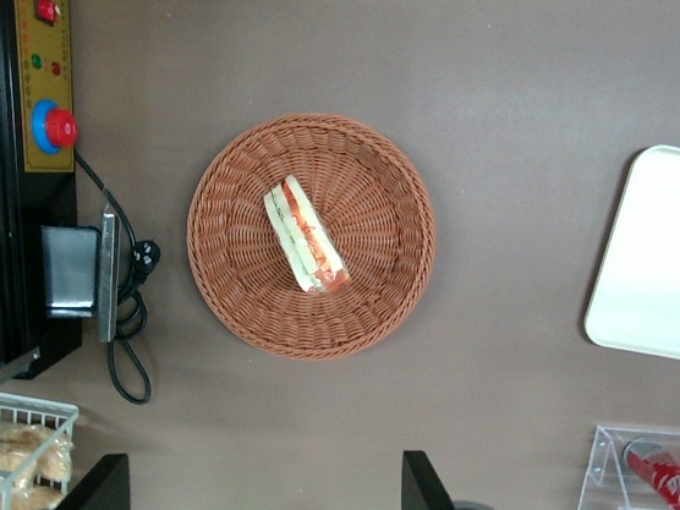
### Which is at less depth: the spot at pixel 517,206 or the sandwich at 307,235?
The closer one is the sandwich at 307,235.

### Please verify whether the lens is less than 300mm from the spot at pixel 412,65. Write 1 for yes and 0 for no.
0

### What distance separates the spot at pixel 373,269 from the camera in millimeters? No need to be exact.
About 603mm.

